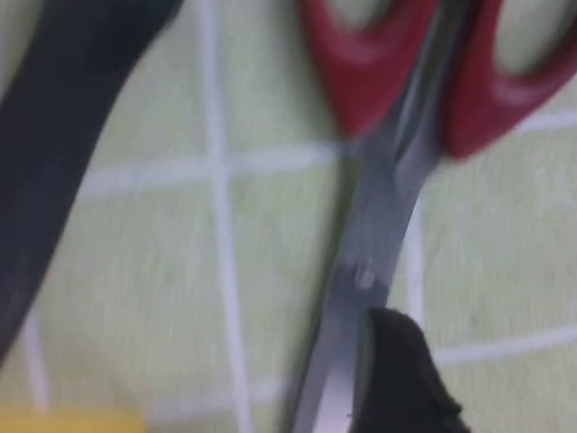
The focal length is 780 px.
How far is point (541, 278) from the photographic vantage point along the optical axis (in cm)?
17.5

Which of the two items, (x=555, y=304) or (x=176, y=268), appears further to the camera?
(x=555, y=304)

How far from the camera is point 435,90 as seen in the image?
160mm

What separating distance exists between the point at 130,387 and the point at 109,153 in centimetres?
4.9

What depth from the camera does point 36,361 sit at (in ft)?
0.500

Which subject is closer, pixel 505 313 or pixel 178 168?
pixel 178 168

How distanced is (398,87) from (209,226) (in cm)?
4.6

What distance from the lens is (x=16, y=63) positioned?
140 mm

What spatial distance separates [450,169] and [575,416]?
0.068 meters

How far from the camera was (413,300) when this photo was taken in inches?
6.67

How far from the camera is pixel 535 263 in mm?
174

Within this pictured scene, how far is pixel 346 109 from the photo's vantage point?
153mm

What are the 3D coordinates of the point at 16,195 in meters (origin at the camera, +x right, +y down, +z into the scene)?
(-0.049, -0.004, 0.137)

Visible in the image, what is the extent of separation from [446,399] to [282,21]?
0.087 metres

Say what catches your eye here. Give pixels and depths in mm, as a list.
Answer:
- black-handled screwdriver (19, 226): 138 mm

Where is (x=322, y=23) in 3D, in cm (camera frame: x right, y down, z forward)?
(0.6, -3.6, 14.8)

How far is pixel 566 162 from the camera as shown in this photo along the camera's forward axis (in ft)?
0.557
